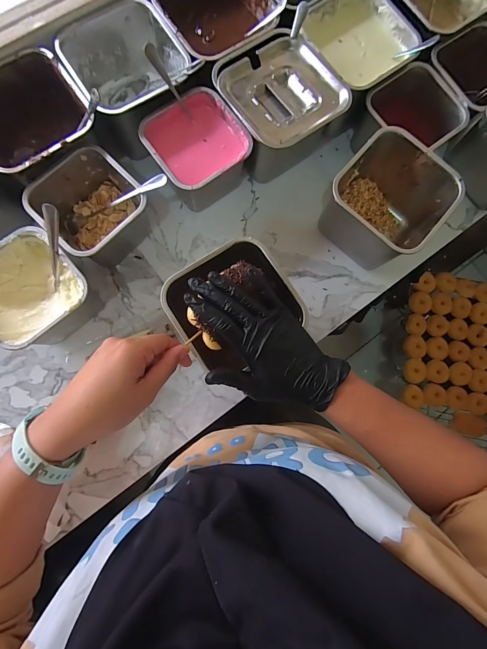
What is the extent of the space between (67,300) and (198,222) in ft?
0.704

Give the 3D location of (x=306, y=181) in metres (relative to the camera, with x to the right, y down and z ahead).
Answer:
(0.101, -0.228, 0.512)

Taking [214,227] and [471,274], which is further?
[471,274]

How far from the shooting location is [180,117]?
0.420m

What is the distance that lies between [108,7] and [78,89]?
11.8cm

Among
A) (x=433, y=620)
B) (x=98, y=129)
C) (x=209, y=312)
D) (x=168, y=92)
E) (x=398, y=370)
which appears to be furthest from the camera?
(x=398, y=370)

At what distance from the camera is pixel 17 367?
444 mm

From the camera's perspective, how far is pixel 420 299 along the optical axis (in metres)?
1.047

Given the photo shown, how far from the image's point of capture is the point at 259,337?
0.307 m

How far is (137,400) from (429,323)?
1.047 m

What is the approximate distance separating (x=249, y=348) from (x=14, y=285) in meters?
0.317

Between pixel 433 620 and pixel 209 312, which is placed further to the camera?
pixel 209 312

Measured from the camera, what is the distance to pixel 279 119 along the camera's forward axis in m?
0.408

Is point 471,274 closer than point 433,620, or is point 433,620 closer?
point 433,620

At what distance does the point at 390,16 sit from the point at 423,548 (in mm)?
617

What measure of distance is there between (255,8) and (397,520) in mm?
617

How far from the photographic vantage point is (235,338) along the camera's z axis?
1.003 feet

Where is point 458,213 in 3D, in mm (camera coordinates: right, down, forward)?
(348, -179, 521)

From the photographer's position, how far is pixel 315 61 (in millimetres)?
411

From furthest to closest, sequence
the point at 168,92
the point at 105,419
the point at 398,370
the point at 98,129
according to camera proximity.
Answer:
the point at 398,370 → the point at 98,129 → the point at 168,92 → the point at 105,419

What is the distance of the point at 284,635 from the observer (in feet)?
0.470

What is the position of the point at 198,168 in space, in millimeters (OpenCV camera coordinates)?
(-60, -211, 433)

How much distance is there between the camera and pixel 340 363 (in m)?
0.321
